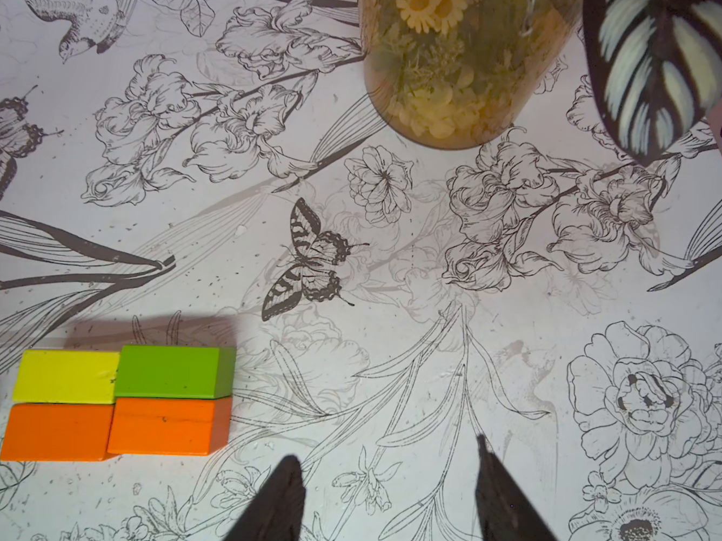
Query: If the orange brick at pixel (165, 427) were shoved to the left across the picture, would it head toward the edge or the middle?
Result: the edge
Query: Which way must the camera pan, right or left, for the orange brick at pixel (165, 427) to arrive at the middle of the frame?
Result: left
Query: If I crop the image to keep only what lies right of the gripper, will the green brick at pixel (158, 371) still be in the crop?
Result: no
